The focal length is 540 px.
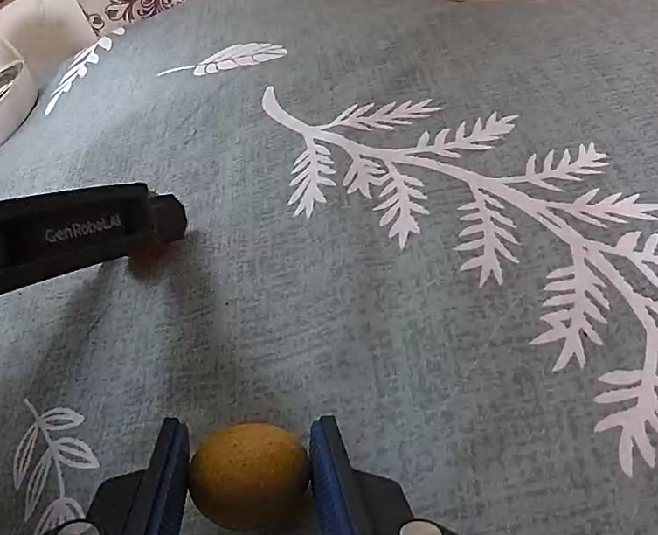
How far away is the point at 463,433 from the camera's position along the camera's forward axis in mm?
125

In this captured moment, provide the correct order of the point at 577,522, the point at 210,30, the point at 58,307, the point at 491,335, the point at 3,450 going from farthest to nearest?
the point at 210,30, the point at 58,307, the point at 3,450, the point at 491,335, the point at 577,522

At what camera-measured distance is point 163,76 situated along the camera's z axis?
352 mm

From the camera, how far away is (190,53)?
368 millimetres

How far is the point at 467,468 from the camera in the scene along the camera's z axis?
11.8 centimetres

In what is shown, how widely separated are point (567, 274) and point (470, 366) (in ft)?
0.139

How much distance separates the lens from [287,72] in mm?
285

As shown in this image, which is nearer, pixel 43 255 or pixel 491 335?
pixel 43 255

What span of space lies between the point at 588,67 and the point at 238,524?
23.3cm

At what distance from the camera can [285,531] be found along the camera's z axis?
12.0 cm

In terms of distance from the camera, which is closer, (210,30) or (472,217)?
(472,217)

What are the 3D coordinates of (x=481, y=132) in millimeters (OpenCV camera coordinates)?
(62, -54, 205)

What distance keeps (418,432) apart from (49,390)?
13.6 centimetres

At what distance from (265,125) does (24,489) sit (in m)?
0.191

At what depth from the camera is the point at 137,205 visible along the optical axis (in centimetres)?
14.0

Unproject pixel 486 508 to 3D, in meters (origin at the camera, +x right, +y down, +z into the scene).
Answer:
(0.037, 0.054, 0.110)

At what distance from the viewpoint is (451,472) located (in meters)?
0.119
